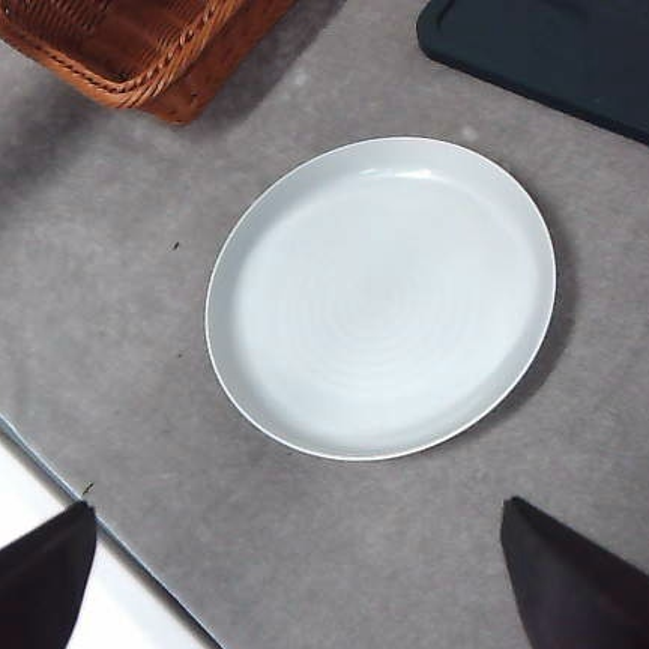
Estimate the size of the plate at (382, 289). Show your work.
Actual span ≈ 18.3 cm
Edge pixels: (208, 299), (553, 299)
Apparent span = 553 - 208 = 345 px
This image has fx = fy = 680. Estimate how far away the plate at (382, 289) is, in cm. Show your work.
Depth = focal length · actual span / apparent span = 680 · 18.3 / 345 = 36.1 cm
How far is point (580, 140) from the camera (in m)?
0.362
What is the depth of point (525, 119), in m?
0.378
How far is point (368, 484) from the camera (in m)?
0.334
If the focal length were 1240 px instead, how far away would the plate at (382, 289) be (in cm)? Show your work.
Depth = focal length · actual span / apparent span = 1240 · 18.3 / 345 = 65.8 cm
